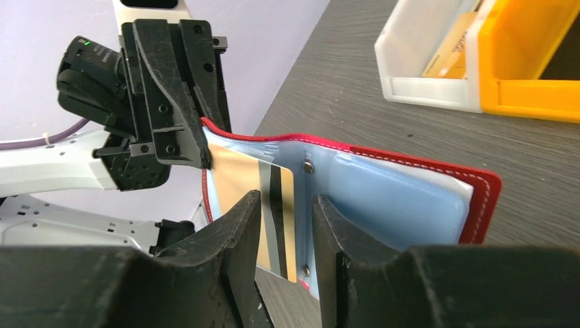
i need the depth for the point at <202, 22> About 21.7 cm.
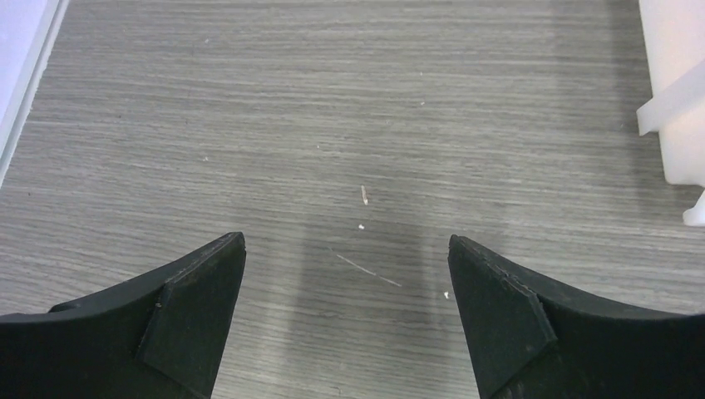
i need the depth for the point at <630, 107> About 18.7 cm.
